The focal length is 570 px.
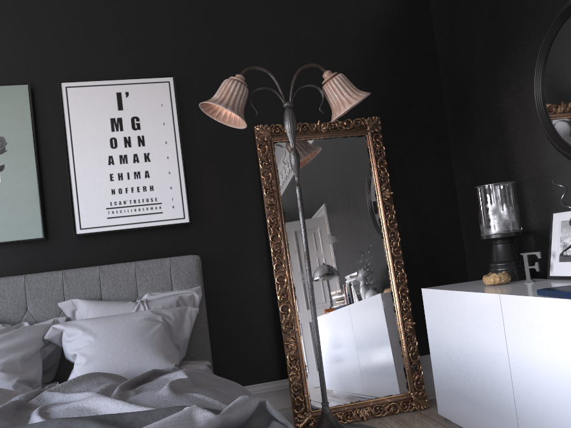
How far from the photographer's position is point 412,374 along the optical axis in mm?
4103

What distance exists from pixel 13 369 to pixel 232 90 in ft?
6.56

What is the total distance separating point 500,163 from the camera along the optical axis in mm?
3915

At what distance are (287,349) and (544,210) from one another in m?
1.92

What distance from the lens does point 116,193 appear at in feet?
13.0

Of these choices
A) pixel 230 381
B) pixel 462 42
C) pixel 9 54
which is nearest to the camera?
pixel 230 381

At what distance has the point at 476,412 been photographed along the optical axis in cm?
328

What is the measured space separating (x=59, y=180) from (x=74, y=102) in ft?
1.80

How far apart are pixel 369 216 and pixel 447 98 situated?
1174 millimetres

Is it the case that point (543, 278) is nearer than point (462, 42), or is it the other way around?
point (543, 278)

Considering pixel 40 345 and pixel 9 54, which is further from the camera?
pixel 9 54

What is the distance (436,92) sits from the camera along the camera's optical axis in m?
4.58

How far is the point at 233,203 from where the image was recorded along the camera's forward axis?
13.6ft

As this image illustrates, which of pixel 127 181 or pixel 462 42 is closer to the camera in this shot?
pixel 127 181

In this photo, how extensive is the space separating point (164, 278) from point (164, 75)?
4.74 ft

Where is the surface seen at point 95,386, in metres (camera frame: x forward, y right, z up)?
(2.72, -0.91, -0.82)

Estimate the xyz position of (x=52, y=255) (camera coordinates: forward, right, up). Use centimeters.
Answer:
(387, -158, -28)

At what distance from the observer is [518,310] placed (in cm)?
277

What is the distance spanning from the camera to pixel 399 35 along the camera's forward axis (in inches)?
179

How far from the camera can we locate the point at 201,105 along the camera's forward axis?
3.52m

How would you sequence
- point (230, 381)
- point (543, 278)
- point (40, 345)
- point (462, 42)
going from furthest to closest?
point (462, 42) → point (543, 278) → point (40, 345) → point (230, 381)

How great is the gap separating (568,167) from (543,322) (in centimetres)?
111

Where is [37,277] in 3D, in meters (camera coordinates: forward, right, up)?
(3.70, -1.61, -0.41)
